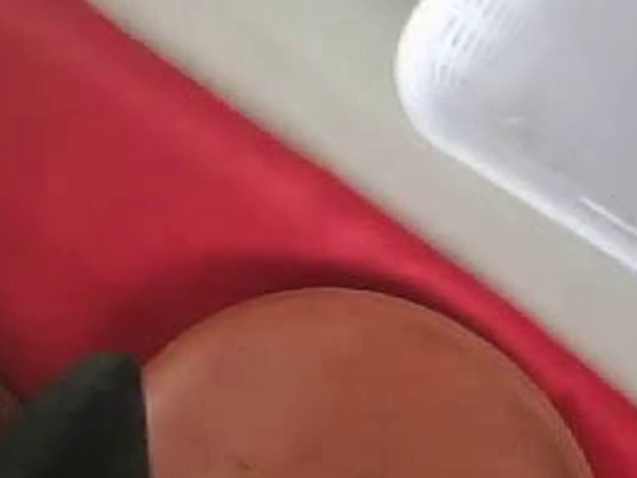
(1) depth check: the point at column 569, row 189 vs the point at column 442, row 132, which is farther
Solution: The point at column 569, row 189.
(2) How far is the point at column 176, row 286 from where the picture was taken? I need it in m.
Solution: About 0.353 m.
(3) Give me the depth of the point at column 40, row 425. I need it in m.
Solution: About 0.103 m.
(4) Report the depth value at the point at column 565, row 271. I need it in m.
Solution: About 0.324 m.
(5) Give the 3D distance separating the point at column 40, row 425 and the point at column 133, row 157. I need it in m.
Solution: About 0.262 m.
